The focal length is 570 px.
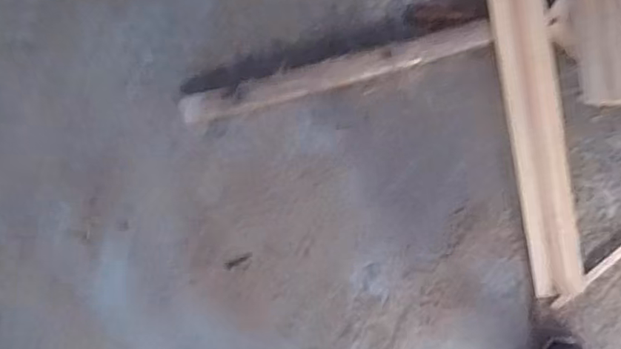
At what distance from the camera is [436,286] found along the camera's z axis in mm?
905

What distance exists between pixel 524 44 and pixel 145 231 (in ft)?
2.10

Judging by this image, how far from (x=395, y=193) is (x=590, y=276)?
0.34 meters

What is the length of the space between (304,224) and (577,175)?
44.7cm

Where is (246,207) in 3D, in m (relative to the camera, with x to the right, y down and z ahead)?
(-0.101, 0.052, 0.895)

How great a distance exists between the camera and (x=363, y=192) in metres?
0.90

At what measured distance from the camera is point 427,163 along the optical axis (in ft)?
2.93

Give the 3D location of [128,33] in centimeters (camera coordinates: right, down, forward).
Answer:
(-28.2, -21.8, 88.8)

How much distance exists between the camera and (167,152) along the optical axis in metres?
0.89

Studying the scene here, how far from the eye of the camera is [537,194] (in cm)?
85.4

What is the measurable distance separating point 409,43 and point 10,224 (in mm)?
682

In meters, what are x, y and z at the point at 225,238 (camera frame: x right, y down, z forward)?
(-0.134, 0.101, 0.894)

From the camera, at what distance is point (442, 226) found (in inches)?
35.33

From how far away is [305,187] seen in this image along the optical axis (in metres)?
0.90

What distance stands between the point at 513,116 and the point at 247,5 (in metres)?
0.44

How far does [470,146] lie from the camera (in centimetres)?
88.3

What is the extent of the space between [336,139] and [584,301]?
0.47 meters

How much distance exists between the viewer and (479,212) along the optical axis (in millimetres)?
893
